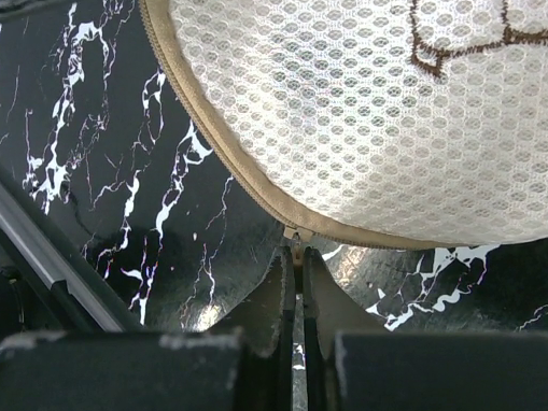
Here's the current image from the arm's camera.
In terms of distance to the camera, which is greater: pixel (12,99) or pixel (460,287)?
Pixel (12,99) is the more distant one.

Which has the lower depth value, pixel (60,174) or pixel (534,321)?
Pixel (534,321) is closest.

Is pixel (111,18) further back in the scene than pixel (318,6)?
yep

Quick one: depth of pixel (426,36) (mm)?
About 98 millimeters.

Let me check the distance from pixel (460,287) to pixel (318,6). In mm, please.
The distance is about 125 millimeters.

